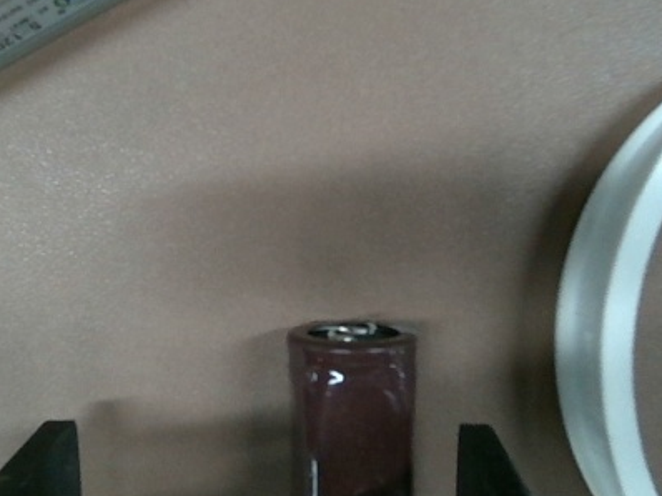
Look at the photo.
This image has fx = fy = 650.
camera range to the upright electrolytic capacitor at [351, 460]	14.2 centimeters.
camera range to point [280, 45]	15.9 centimeters.
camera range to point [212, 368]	16.2 centimeters.
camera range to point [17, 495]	12.0 centimeters.
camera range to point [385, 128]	16.2 centimeters.
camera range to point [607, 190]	15.9 centimeters.
